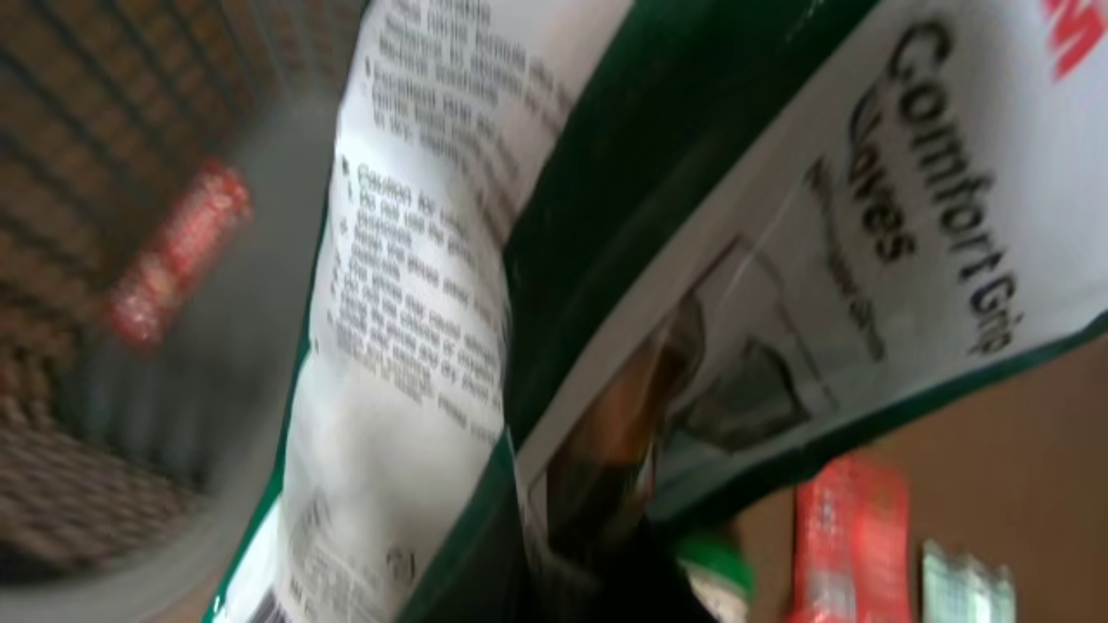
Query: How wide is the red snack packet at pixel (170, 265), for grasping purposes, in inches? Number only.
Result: 1.9
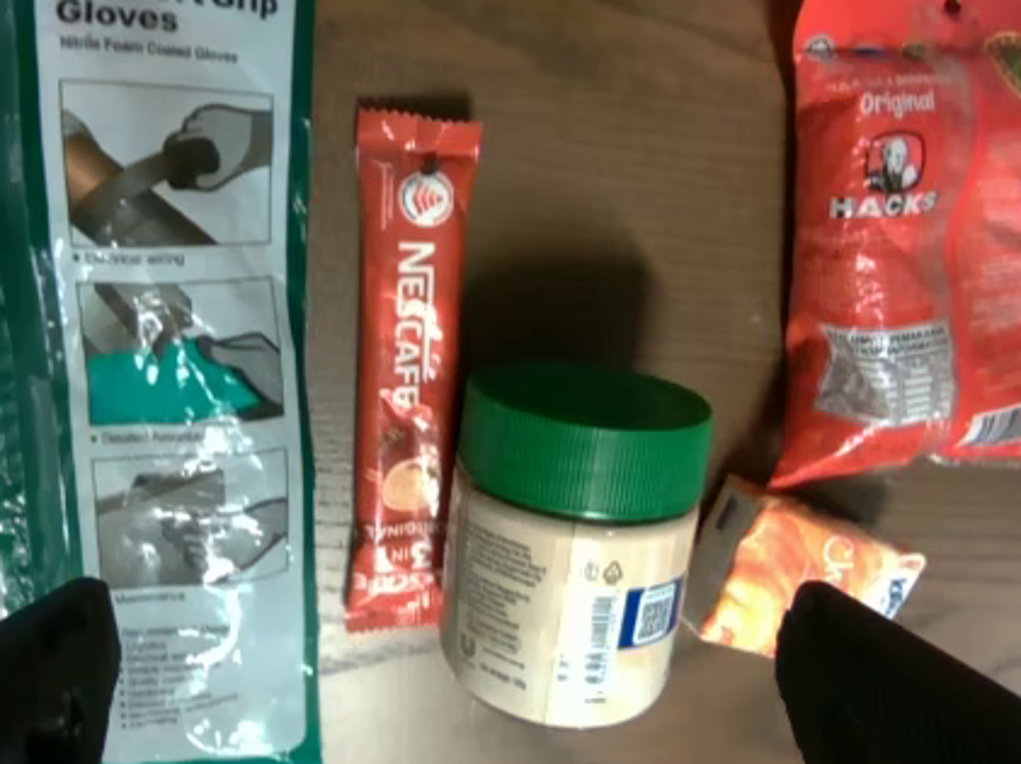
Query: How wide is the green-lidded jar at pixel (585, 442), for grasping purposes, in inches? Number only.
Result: 2.4
